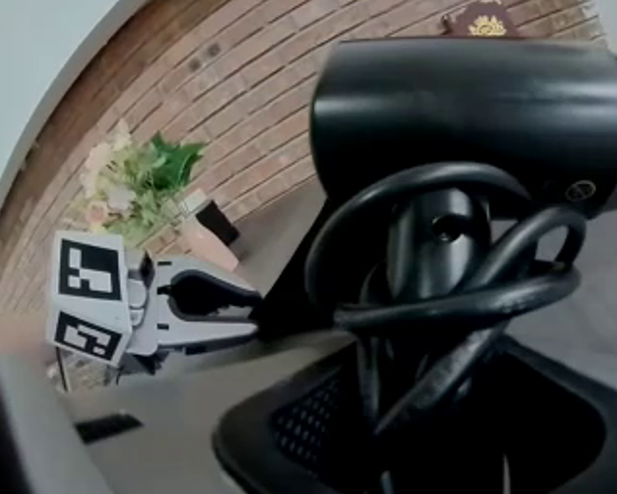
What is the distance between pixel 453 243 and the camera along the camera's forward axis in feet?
0.226

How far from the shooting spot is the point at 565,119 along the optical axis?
5.5 centimetres

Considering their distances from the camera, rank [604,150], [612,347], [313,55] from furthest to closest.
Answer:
[313,55], [612,347], [604,150]

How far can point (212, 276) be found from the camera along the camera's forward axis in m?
0.333

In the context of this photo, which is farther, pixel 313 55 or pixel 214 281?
pixel 313 55

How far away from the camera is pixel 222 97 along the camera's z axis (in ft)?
2.618

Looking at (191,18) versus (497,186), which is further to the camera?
(191,18)

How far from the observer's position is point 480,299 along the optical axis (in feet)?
0.198

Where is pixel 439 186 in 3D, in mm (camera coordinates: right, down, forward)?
(33, -15, 70)

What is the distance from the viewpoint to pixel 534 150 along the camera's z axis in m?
0.062

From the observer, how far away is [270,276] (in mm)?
479

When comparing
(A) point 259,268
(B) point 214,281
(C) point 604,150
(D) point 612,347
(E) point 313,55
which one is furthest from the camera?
(E) point 313,55

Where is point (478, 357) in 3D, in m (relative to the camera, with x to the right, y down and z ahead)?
(0.040, 0.031, 0.066)

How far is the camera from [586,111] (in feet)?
0.167

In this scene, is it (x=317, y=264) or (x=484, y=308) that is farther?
(x=317, y=264)

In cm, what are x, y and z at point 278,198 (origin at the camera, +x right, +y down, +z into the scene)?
(-9.3, -14.2, 91.5)

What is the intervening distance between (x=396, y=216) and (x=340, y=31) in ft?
2.524

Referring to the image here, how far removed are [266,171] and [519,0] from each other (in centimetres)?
87.2

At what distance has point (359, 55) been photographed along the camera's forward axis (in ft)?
0.268

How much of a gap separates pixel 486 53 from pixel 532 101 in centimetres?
2.3

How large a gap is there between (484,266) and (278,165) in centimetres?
84.6

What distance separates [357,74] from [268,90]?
2.560 ft

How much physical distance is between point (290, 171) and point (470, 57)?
824 mm
